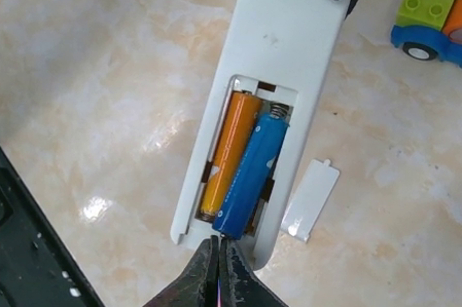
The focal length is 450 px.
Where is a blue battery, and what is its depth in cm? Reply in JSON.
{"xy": [269, 132], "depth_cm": 14.6}
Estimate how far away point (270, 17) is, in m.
0.143
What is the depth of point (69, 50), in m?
0.417
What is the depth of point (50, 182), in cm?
40.9
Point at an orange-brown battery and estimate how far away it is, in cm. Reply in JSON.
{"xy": [245, 104], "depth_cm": 14.7}
